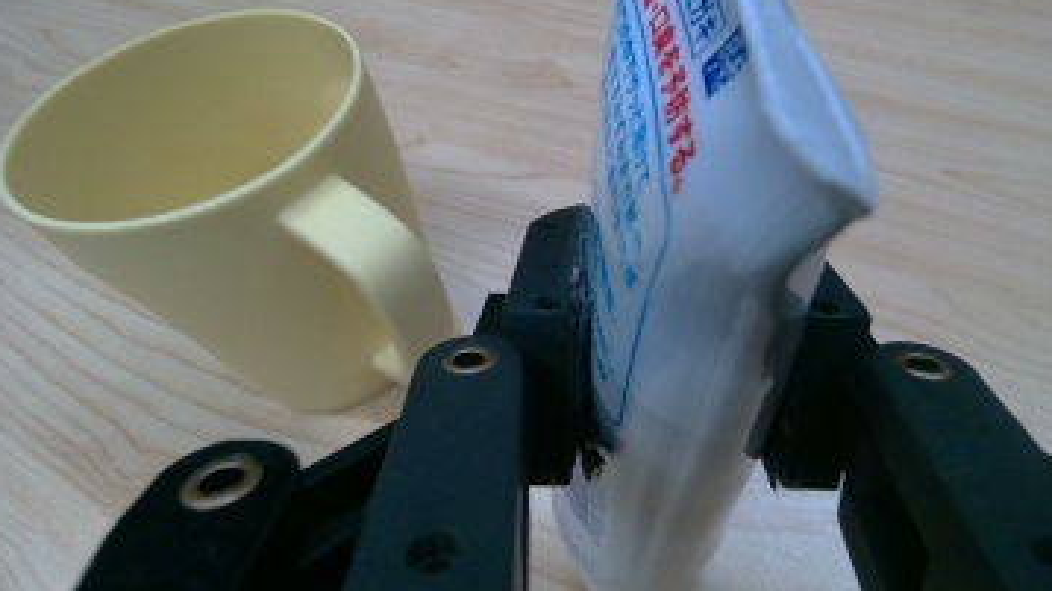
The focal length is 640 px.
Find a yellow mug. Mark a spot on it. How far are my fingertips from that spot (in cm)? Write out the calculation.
Where the fingertips would meet: pixel (657, 278), depth ≈ 11.2 cm
Yellow mug: pixel (198, 166), depth ≈ 20.1 cm
Ahead = object depth - fingertip depth = 20.1 - 11.2 = 8.9 cm
Right of the fingertips ≈ -13.8 cm
Down from the fingertips ≈ -3.0 cm
Distance = √(ahead² + right² + down²) = √(8.9² + (-13.8)² + (-3.0)²) = 16.7 cm
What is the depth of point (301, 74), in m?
0.194
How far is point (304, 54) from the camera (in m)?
0.189
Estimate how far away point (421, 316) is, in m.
0.147
